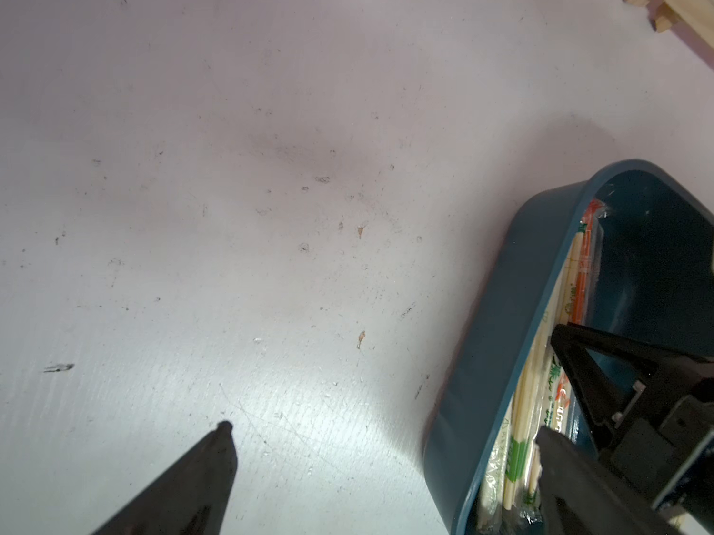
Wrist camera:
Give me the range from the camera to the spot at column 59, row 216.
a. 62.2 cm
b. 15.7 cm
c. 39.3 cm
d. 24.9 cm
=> b.
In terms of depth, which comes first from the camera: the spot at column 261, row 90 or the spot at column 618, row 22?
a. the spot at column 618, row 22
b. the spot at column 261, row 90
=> b.
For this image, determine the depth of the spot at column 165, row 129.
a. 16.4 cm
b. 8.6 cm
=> a.
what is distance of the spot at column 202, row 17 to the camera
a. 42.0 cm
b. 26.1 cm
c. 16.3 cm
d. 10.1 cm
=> c.
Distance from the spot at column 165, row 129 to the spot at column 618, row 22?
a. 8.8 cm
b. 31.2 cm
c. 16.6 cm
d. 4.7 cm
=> b.
